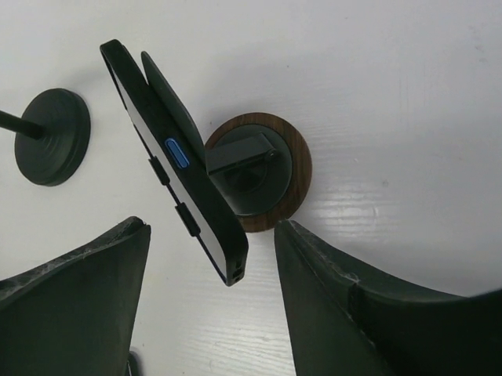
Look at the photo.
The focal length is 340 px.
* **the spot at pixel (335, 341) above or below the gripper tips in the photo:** below
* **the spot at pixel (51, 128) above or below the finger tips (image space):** above
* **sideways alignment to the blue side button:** left 0.6 inches
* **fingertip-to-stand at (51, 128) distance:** 11.5 inches
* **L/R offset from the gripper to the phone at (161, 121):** left 0.9 inches
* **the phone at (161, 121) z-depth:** 6.5 inches
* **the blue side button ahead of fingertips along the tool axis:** 1.1 inches
